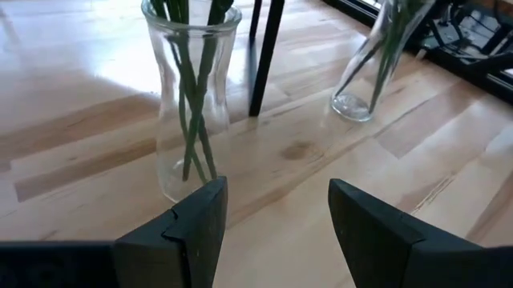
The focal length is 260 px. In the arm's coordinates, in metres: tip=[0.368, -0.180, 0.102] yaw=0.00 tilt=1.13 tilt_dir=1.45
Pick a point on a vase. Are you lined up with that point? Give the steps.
Vase: pixel (367, 74)
Spot straight below the gripper: (238, 270)
Offset right in the image ~ 0.133 m
Offset up in the image ~ 0.211 m
Image right, in the arm's axes = (cos(yaw), sin(yaw)) = (cos(0.00), sin(0.00)) = (1.000, 0.000)
Image up, in the arm's axes = (-sin(yaw), cos(yaw)) = (0.000, 1.000)
Move = offset right * image right + offset up * image up = 0.133 * (1.000, 0.000) + 0.211 * (0.000, 1.000) = (0.133, 0.211) m
Target = tip + move = (0.368, -0.180) + (0.133, 0.211) = (0.501, 0.031) m
Distance to move = sqrt(0.133**2 + 0.211**2) = 0.249 m
Lined up (within 0.02 m)? 0.249 >= 0.02, so no
